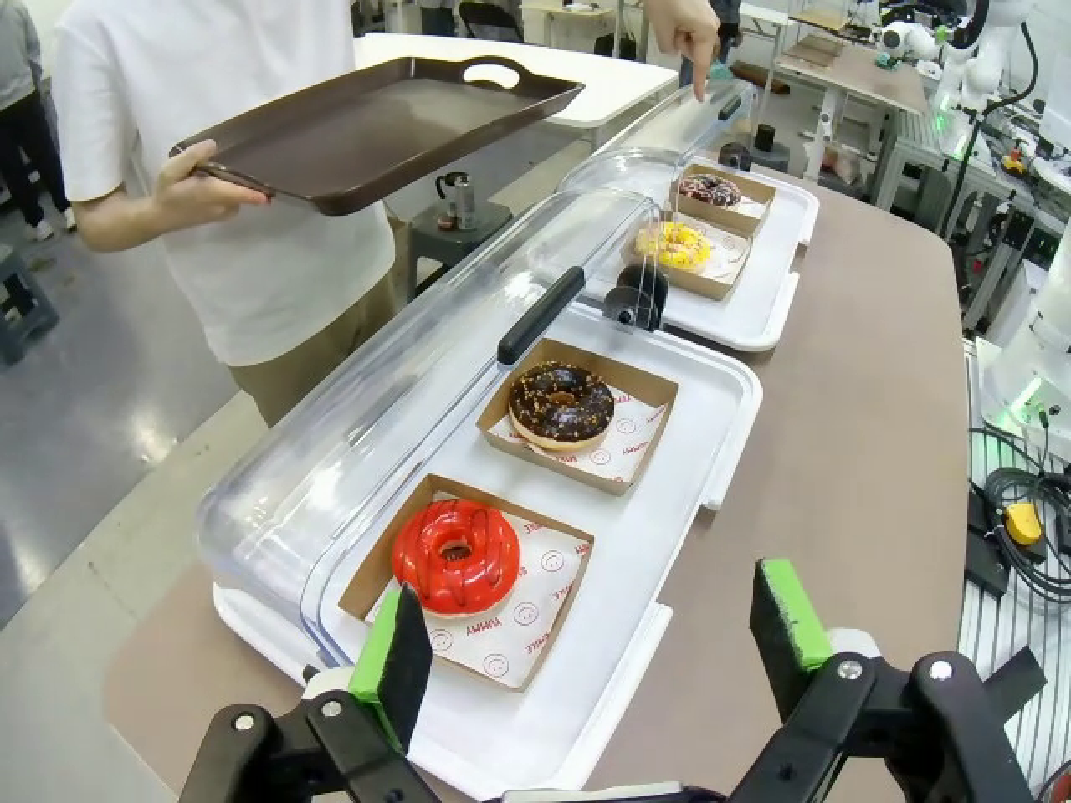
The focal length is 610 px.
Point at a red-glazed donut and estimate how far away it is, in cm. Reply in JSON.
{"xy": [459, 547], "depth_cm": 42.9}
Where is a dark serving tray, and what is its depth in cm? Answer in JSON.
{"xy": [340, 143], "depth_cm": 53.4}
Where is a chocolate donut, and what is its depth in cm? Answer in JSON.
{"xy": [559, 402], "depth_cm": 52.3}
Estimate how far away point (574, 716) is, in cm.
37.1
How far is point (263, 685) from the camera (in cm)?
37.8
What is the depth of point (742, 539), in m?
0.473
